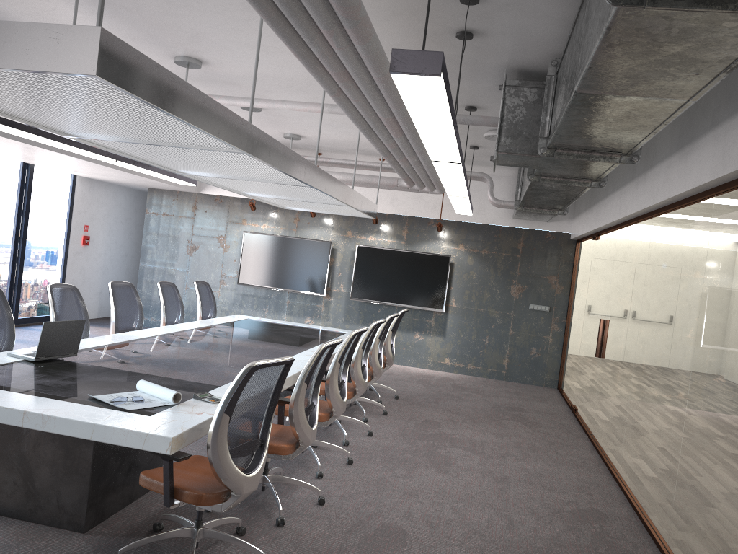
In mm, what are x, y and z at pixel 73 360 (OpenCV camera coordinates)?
(-2098, 592, 4543)

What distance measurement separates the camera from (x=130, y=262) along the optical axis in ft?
42.6

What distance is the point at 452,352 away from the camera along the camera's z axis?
1072 centimetres

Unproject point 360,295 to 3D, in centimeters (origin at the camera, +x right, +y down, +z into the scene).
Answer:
(-14, 31, 1087)

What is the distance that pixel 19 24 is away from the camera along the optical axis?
2.57 meters

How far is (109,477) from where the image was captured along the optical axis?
147 inches

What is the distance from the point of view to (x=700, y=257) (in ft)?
14.1

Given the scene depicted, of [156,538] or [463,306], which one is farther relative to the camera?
[463,306]

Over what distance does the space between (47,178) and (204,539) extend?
8506 millimetres

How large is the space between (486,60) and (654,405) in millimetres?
2969

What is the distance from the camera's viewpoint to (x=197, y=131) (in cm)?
365

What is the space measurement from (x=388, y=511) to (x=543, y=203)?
4.87m

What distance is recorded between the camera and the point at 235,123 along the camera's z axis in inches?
152

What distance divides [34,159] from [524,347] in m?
7.93

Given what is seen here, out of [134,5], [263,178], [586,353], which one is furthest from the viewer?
[586,353]

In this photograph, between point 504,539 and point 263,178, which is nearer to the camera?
point 504,539

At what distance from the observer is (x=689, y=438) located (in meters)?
4.08

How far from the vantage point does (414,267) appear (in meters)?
10.7

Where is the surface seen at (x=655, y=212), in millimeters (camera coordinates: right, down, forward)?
(2480, -558, 5534)

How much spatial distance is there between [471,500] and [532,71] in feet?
11.1

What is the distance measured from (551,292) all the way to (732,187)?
22.0 ft

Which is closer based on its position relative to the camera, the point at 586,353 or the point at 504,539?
the point at 504,539

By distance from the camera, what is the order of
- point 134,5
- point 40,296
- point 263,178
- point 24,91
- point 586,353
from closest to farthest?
point 24,91 → point 134,5 → point 263,178 → point 586,353 → point 40,296
